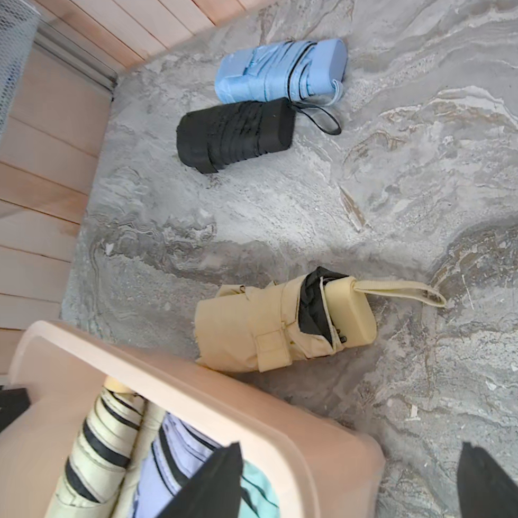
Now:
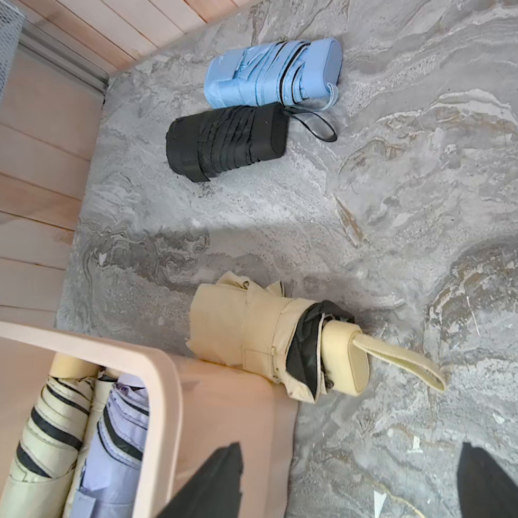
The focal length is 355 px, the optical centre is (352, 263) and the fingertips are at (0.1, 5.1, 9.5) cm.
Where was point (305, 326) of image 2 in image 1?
[307, 292]
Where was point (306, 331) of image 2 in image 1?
[310, 295]
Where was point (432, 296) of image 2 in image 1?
[429, 275]
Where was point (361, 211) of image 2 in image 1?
[363, 199]
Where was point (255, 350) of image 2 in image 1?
[266, 332]
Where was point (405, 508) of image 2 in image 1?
[403, 472]
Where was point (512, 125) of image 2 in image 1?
[505, 118]
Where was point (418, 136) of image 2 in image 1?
[418, 128]
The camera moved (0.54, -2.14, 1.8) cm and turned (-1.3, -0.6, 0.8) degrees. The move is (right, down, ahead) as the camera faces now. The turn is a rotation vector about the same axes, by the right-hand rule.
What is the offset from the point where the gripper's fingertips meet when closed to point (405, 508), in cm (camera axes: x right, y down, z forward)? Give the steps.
Match in image 1: (403, 472)
Lens distortion: small
Without the rotation = (403, 472) rotated by (1.3, 0.6, -0.8) degrees = (409, 461)
Disparity in y = 461 - 508 = -47 px
Pixels from centre = 461 - 263 = 198 px
Depth = (focal length * move down - pixels from centre * move ahead) / disparity = (355 * (-2.14) - 198 * 1.8) / (-47) = (-759.7 - 356.4) / (-47) = -1116.1 / (-47) = 23.7 cm
Right of the camera: about 3.6 cm
Down from the camera: about 15.3 cm
Offset = (right, down, depth) - fingertips = (3.6, 15.3, 23.7) - (0.1, 5.1, 9.5) = (3.5, 10.2, 14.2) cm
Is that point where the fingertips would close? no
